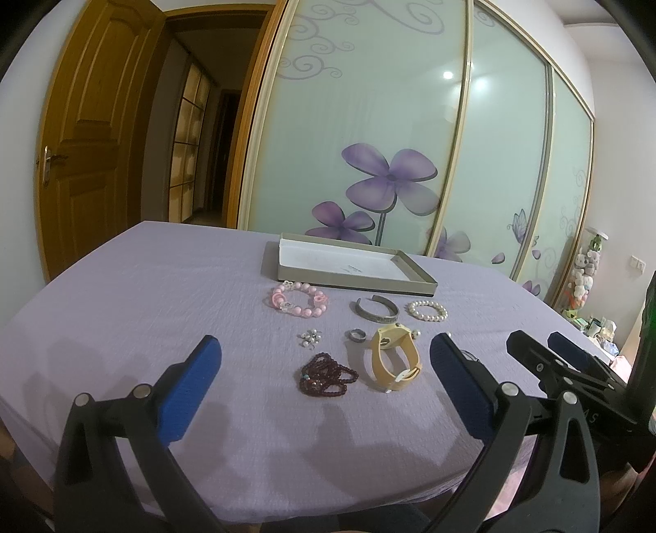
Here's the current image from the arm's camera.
Prompt: How far from the surface at (181, 305) is the surface at (275, 430)?
[A] 95 centimeters [B] 43 centimeters [C] 9 centimeters [D] 20 centimeters
Response: [D]

Prompt: How far from the surface at (149, 314) is the surface at (497, 130)?
[A] 1201 centimeters [B] 296 centimeters [C] 597 centimeters [D] 147 centimeters
Response: [D]

Prompt: How far from the surface at (397, 101) is the surface at (509, 267)?
[A] 84 centimeters [B] 120 centimeters
Response: [B]

Prompt: What's the z-distance of the surface at (149, 314) from the camera?
[A] 14 centimeters [B] 24 centimeters
Response: [B]

Prompt: From the camera, how far is the surface at (253, 415)?
[A] 35 centimeters [B] 17 centimeters
Response: [B]

Prompt: The surface at (497, 130) is it farther from camera than the surface at (181, 305)?
[A] Yes [B] No
Response: [A]

Prompt: What is the depth value of the surface at (509, 267)?
[A] 64 centimeters [B] 130 centimeters [C] 31 centimeters
Response: [B]

